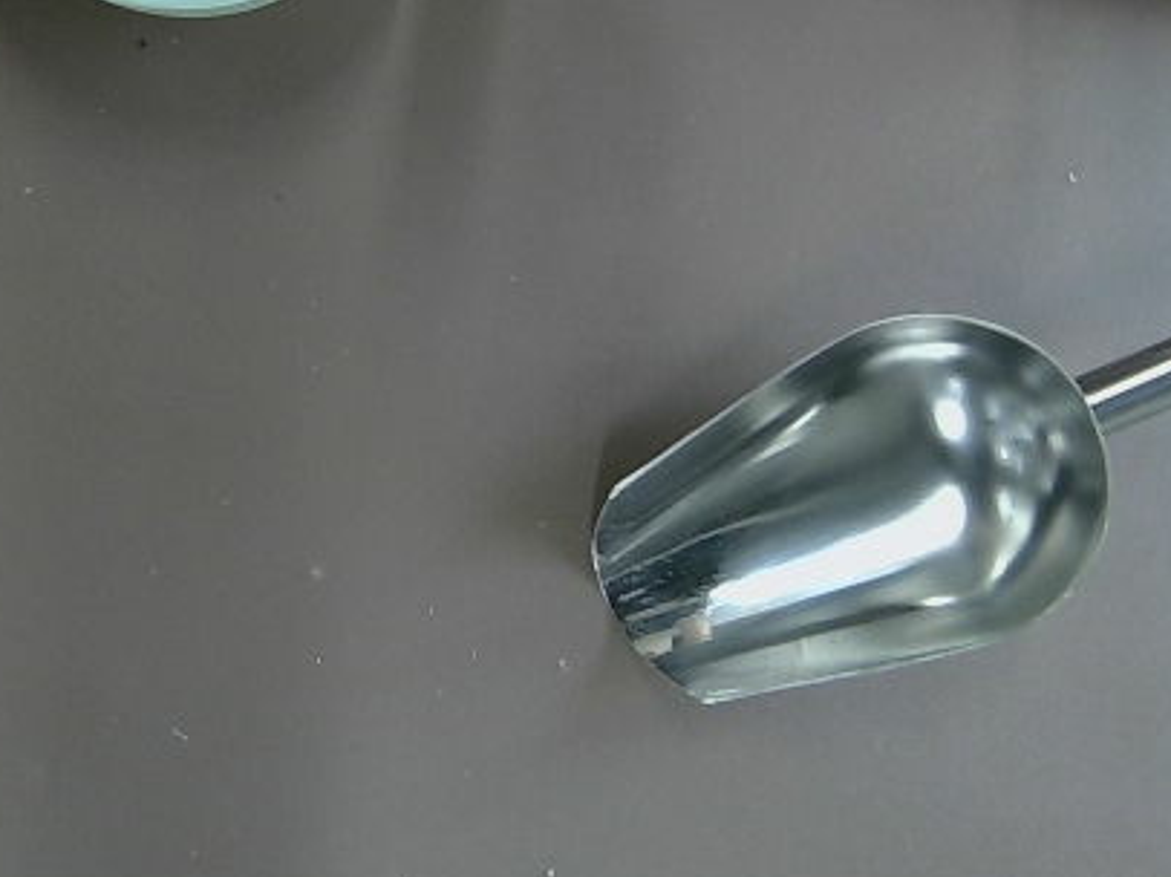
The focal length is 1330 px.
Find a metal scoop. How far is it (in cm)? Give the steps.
Pixel: (889, 506)
Edge pixels: (940, 318), (1072, 581)
Size in pixels = sqrt((1072 - 940)**2 + (581 - 318)**2) = 294 px
Real size ~ 8.3 cm
Depth = focal length * real size / size in pixels = 1330 * 8.3 / 294 = 37.5 cm
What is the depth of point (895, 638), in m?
0.391
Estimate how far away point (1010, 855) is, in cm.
41.2
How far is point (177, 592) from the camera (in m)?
0.410
